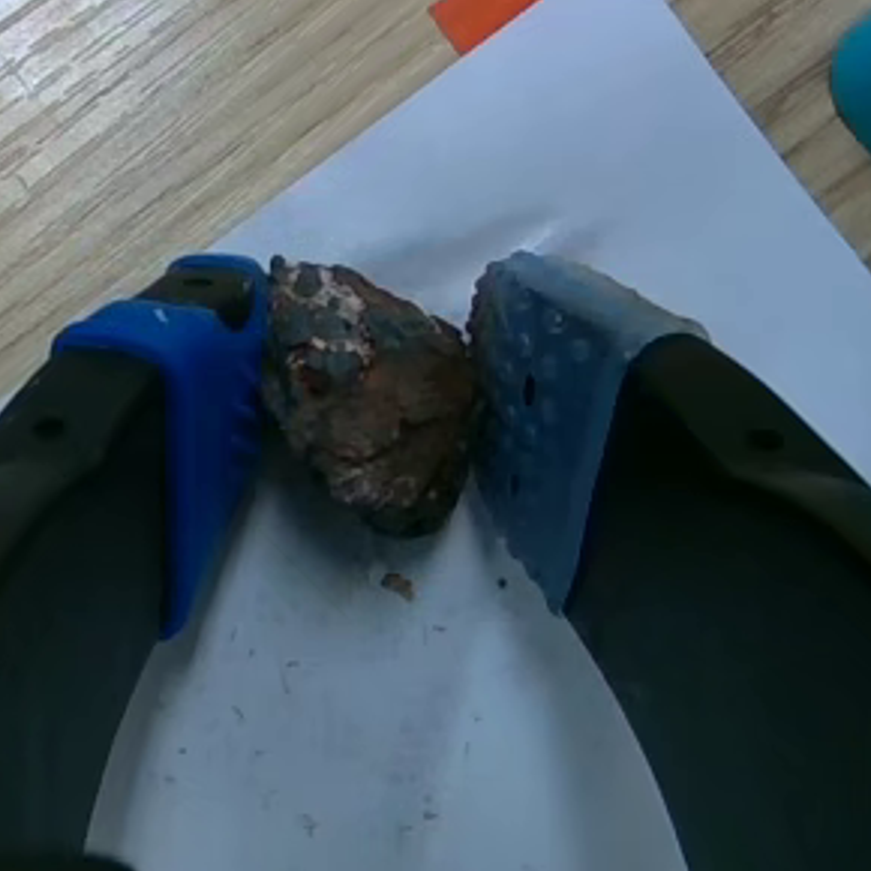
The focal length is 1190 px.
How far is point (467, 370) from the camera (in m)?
0.112
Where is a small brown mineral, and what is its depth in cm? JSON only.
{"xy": [364, 376], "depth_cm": 9.9}
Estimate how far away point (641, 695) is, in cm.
10.8
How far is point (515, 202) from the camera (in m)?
0.124
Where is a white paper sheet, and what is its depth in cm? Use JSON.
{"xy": [379, 797], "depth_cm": 11.3}
